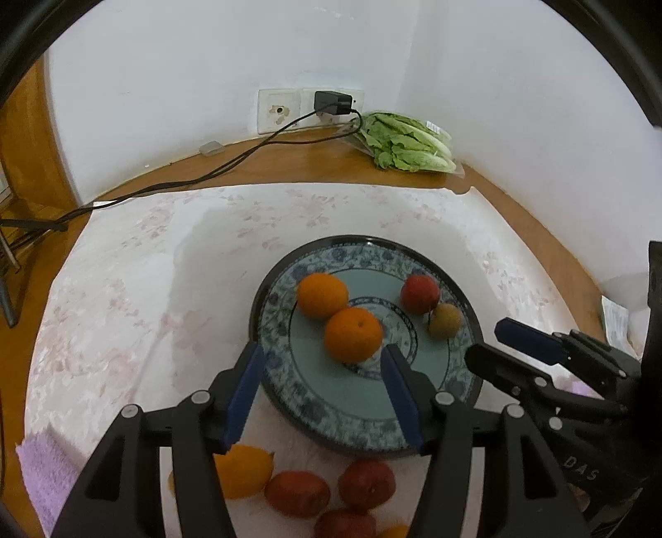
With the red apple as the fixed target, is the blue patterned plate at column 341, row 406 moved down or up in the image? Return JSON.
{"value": "up"}
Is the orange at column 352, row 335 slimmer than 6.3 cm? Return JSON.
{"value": true}
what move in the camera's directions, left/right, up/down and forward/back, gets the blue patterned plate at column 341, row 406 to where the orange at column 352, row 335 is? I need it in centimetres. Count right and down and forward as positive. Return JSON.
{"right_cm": 0.6, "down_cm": -4.5, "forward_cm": 0.3}
